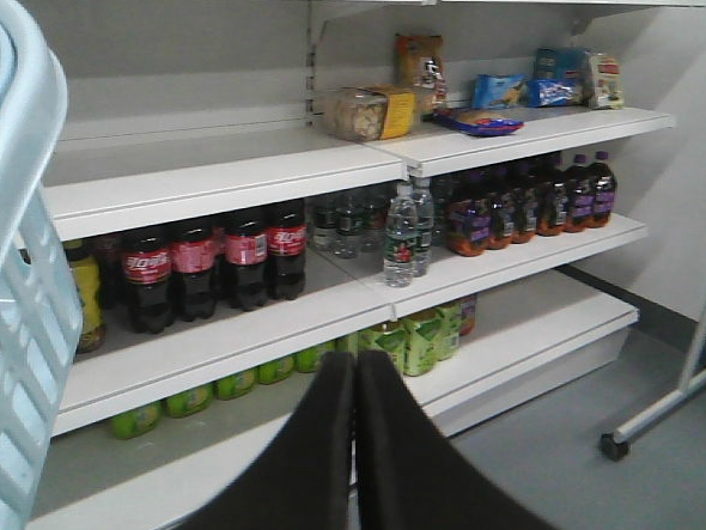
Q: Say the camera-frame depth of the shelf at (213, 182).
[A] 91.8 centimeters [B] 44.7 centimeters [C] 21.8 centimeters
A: A
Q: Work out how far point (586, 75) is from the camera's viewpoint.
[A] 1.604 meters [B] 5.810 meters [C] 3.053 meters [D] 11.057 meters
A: A
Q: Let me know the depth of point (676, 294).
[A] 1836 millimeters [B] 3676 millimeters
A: A
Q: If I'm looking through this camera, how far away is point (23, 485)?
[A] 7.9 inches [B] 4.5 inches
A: A
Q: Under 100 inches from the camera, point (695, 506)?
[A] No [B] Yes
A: B
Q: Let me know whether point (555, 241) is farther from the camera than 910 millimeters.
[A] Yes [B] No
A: A
